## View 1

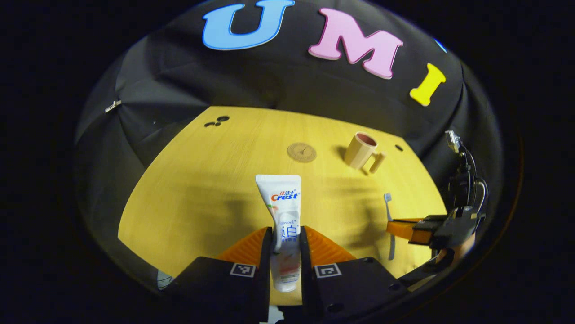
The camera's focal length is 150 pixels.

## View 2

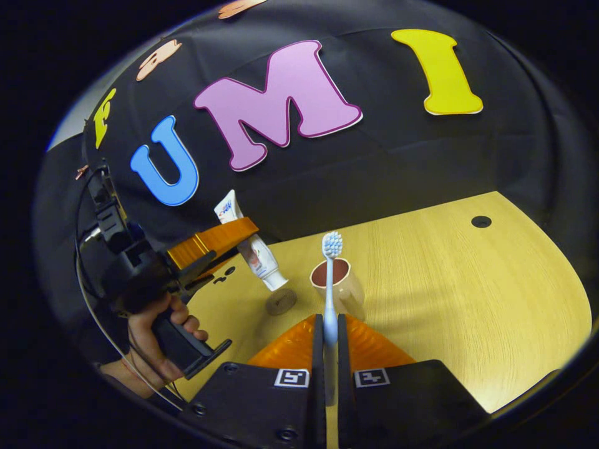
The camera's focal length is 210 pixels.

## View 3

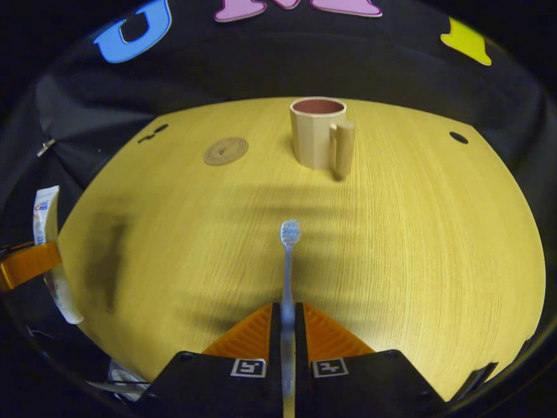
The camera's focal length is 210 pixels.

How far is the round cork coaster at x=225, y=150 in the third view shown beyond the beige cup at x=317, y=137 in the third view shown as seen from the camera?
11.8 cm
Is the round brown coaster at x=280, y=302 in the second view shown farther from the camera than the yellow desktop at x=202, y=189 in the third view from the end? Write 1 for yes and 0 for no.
1
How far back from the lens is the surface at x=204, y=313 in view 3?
18.4 cm
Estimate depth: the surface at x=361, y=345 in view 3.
7.4 cm
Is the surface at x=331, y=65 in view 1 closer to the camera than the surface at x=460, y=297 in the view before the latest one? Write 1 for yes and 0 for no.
0
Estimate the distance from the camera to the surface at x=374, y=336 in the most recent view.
14.2 cm
